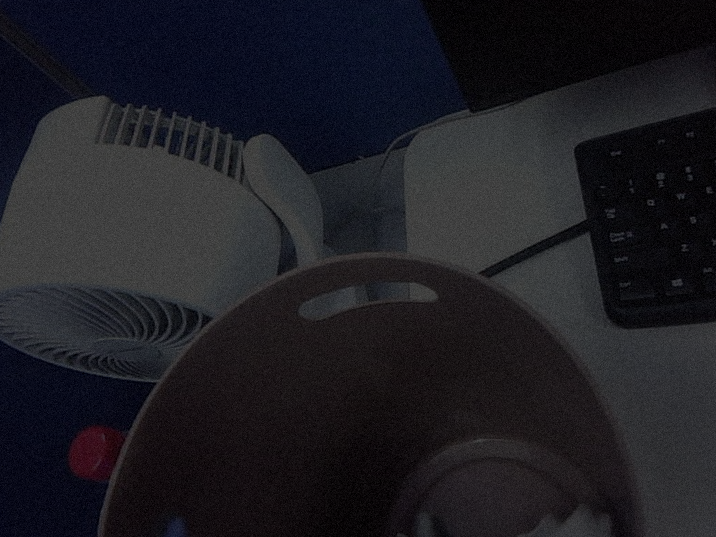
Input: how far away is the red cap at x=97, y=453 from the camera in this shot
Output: 38.9 centimeters.
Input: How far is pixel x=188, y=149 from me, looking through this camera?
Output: 44.0 centimeters.
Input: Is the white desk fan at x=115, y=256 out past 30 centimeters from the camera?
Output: Yes.
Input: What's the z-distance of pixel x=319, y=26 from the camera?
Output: 52.9 centimeters.
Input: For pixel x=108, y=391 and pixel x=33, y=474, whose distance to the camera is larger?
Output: Pixel x=108, y=391.
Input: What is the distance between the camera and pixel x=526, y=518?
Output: 40.2 centimeters.
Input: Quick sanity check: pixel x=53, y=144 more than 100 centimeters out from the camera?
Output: No.
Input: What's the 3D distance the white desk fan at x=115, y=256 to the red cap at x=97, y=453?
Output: 12.3 centimeters.
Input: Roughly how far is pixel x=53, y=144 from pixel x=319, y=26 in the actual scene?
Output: 23.6 centimeters.
